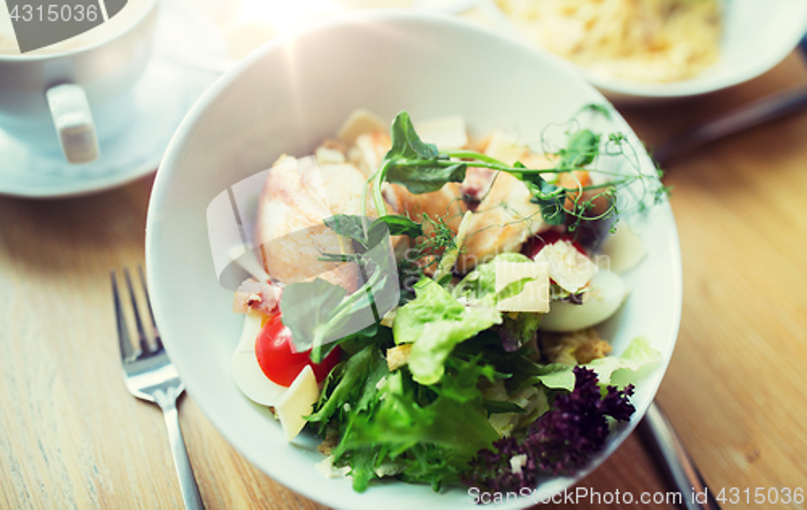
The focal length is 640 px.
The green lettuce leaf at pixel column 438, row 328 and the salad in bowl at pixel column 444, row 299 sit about 0.019 m from each other.
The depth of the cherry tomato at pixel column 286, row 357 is 0.263 m.
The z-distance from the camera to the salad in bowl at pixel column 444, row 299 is 0.251 m.
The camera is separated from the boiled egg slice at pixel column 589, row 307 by 0.288 m.
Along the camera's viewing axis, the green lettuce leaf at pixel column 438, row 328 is 0.235 m out.
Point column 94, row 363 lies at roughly 0.299 m from the camera.
